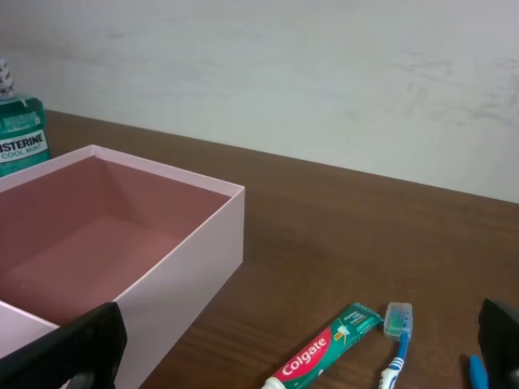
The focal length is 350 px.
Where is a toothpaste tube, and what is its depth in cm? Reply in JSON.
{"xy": [300, 372], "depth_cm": 25.7}
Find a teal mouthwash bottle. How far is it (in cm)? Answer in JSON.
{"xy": [1, 118], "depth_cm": 36.3}
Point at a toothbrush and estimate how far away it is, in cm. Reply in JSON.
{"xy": [398, 324], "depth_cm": 30.7}
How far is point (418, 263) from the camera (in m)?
0.412
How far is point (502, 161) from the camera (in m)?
0.557
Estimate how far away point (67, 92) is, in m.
0.737
